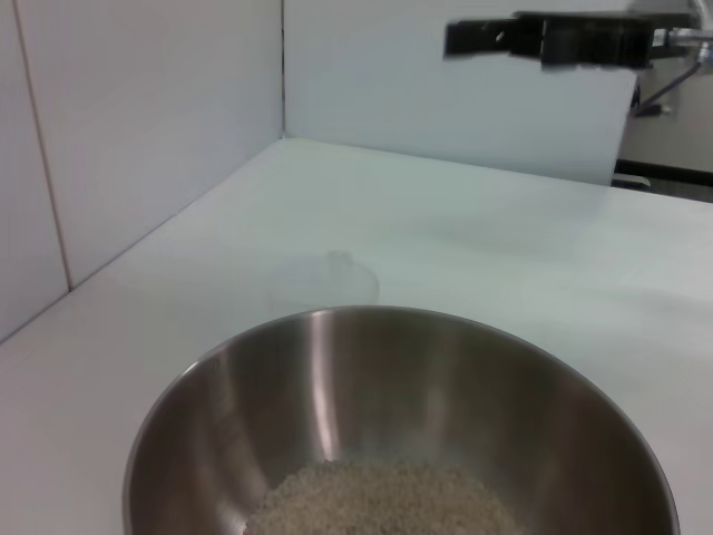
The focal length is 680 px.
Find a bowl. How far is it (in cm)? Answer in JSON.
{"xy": [352, 381], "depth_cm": 38.8}
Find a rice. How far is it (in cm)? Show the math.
Location: (340, 496)
Edges: (265, 498), (495, 498)
Span in the image = 495 - 265 = 230 px
Actual span ≈ 12.3 cm
Depth = focal length × actual span / span in the image = 680 × 12.3 / 230 = 36.4 cm
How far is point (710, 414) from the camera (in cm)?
44.2
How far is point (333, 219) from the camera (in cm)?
66.3
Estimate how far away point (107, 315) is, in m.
0.512
